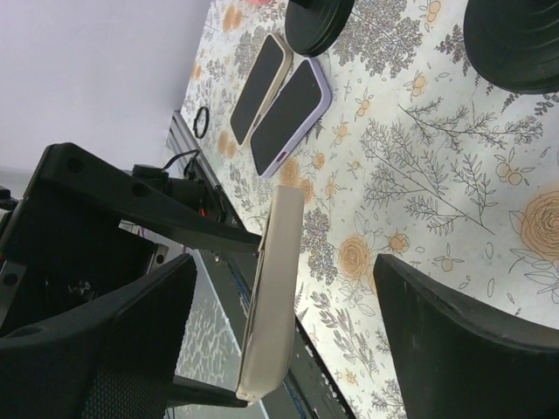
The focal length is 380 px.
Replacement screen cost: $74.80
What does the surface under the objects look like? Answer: It is a pale surface with a printed pattern of orange flowers and dark leafy sprigs.
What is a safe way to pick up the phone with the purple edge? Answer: Grip its edges gently, avoiding the screen.
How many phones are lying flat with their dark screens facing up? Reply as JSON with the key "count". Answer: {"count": 2}
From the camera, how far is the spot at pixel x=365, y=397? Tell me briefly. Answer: The camera is 32.8cm from the spot at pixel x=365, y=397.
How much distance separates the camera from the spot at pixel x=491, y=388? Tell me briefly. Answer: Its depth is about 6.4cm.
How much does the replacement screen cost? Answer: $74.80
